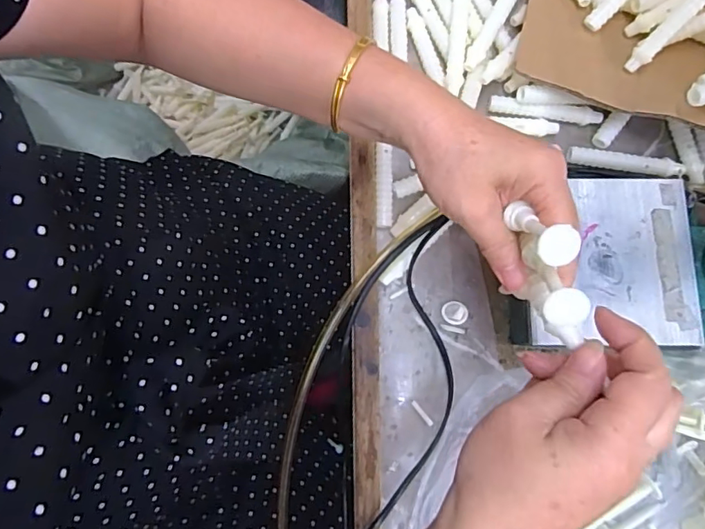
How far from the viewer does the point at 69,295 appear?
207 millimetres

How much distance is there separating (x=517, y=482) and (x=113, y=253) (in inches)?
10.11

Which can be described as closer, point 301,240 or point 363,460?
point 363,460

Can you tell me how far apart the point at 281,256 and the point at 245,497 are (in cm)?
20.7

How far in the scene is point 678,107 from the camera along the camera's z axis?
0.380 metres

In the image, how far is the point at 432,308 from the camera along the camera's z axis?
1.360 feet

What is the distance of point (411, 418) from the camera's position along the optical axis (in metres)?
0.405

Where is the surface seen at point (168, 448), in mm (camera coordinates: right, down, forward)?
(-103, 101, 304)

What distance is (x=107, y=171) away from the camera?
1.314 ft

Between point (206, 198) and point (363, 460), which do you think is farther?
point (206, 198)

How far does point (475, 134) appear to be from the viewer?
256 millimetres

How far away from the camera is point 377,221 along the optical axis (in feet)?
1.342

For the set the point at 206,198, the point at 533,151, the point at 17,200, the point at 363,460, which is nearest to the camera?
the point at 17,200

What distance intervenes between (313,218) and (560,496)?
1.168ft

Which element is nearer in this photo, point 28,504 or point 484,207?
point 28,504

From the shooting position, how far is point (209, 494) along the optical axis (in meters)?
0.439

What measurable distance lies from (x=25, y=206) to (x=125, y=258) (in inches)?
5.41

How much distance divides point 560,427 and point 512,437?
2.2 centimetres

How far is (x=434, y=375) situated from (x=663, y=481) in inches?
6.97

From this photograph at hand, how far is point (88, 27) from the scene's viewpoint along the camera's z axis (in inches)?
11.11

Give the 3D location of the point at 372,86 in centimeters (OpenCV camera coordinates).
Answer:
(1.1, -9.9, 27.5)

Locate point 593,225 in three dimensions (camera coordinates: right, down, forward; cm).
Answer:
(17.7, -3.0, 37.4)

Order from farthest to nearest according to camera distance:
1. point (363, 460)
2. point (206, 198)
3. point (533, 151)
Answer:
1. point (206, 198)
2. point (363, 460)
3. point (533, 151)
